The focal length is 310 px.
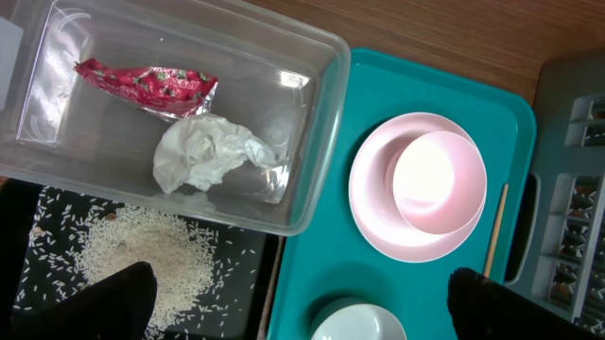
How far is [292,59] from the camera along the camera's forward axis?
1.174 ft

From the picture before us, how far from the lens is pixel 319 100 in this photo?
1.182 ft

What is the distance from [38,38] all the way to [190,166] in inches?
8.22

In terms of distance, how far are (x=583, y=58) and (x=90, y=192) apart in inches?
22.15

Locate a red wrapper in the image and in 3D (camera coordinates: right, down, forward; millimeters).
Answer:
(146,83), at (-160, -89, 313)

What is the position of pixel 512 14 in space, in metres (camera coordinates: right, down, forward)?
(0.290, -0.217, 0.421)

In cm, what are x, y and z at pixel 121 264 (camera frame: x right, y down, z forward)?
(-20.3, 10.5, 34.0)

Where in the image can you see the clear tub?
(312, 113)

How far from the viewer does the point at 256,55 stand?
0.357m

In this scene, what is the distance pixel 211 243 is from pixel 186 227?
0.110ft

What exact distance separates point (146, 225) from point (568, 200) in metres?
0.494

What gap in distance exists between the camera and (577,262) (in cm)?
33.9

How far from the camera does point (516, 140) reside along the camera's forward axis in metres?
0.424

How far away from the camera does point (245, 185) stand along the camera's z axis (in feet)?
1.189

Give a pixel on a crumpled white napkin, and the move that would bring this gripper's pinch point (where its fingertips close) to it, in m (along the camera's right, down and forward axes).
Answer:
(213, 156), offset (-0.093, -0.049, 0.226)

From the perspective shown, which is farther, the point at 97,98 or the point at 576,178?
the point at 576,178

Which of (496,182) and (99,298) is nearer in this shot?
(99,298)

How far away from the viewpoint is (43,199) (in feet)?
1.067

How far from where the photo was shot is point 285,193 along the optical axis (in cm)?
36.9

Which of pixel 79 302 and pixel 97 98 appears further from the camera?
pixel 97 98
